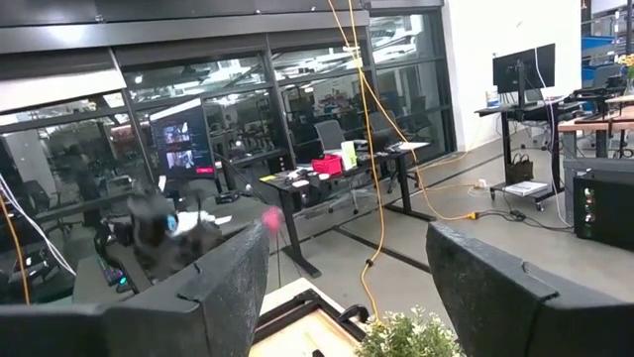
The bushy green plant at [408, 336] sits 40.3 cm from the gripper's fingertips.
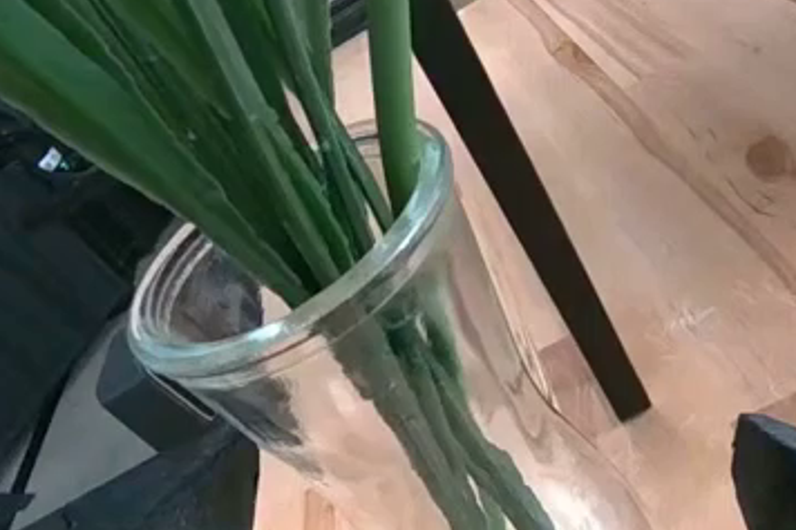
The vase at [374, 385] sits 2.4 cm from the gripper's fingertips.
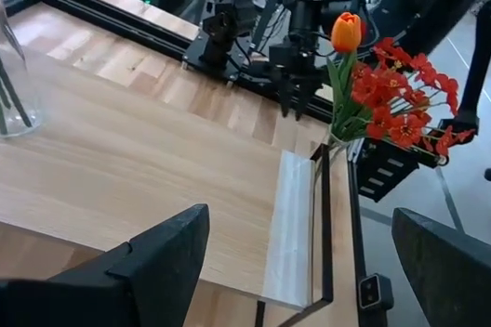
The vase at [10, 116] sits 29.6 cm from the gripper's fingertips.
